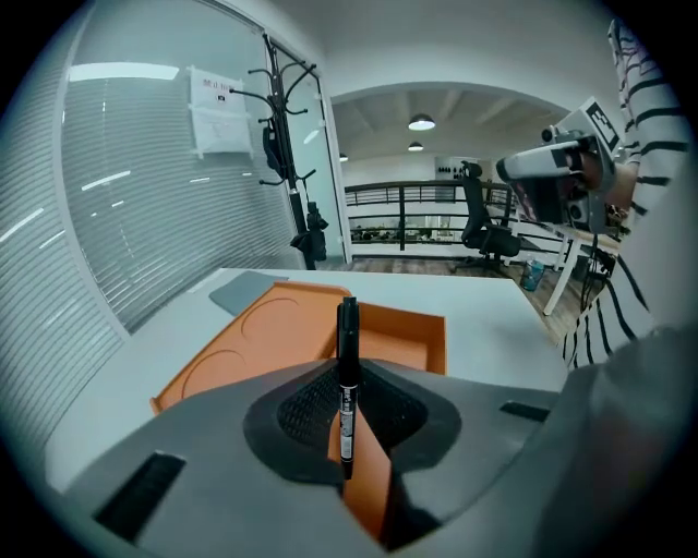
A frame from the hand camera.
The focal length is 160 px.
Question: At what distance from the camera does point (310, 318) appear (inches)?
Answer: It's roughly 7.8 inches from the lens.

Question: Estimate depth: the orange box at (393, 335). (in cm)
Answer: That's 23.0 centimetres.

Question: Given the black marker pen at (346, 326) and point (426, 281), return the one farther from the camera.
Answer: That would be point (426, 281).

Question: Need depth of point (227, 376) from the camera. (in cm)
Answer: Approximately 13.1 centimetres.

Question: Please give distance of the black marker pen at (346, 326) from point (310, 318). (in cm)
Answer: Around 10.8 centimetres.

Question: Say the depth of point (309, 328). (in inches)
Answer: 7.2 inches, roughly.

